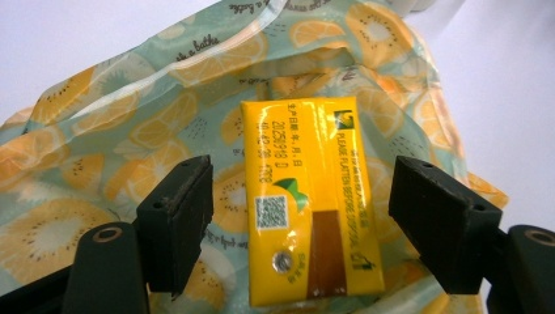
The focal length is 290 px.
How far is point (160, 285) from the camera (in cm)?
7.0
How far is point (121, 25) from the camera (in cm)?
22.1
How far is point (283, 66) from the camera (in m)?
0.163
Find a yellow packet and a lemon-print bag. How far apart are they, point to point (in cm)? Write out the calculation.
Yellow packet: pixel (314, 259), depth: about 8.4 cm
Lemon-print bag: pixel (142, 114), depth: about 13.9 cm
Difference in the image plane: about 9.3 cm
Depth difference = 13.9 - 8.4 = 5.5 cm
Straight-line distance = sqrt(difference in the image plane^2 + depth difference^2) = sqrt(9.3^2 + 5.5^2) = 10.8 cm
